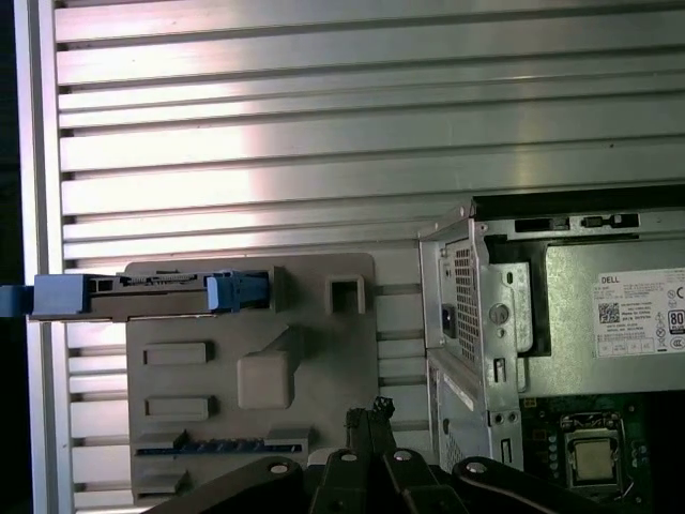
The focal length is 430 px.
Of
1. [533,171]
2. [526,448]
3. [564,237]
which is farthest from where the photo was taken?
[533,171]

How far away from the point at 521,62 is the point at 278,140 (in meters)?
0.227

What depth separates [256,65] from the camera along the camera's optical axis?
378 mm

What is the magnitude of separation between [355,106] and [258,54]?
0.328 feet

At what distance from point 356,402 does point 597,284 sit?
0.219 m

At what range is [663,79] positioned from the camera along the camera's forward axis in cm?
37.1

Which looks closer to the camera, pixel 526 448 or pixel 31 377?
pixel 526 448

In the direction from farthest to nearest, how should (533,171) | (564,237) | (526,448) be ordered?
(533,171), (526,448), (564,237)

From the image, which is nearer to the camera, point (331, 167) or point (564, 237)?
point (564, 237)

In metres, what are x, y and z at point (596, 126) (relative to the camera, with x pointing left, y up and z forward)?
(-0.226, 0.120, 0.372)

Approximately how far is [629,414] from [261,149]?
15.16 inches

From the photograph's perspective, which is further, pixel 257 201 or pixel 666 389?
pixel 257 201

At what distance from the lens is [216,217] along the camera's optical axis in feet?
1.236

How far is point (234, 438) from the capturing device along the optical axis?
361 mm

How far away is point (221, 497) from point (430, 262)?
0.952ft

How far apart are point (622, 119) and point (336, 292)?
0.969 ft

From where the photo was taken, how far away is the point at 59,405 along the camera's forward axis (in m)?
0.374

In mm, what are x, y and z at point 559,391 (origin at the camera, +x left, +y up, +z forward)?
(-110, -65, 211)

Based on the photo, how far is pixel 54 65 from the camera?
1.262 feet

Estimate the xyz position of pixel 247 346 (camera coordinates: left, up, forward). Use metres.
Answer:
(0.080, -0.072, 0.364)

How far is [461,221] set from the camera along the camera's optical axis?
0.736 ft

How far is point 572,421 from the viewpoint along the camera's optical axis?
34.5 centimetres

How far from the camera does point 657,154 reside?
370mm
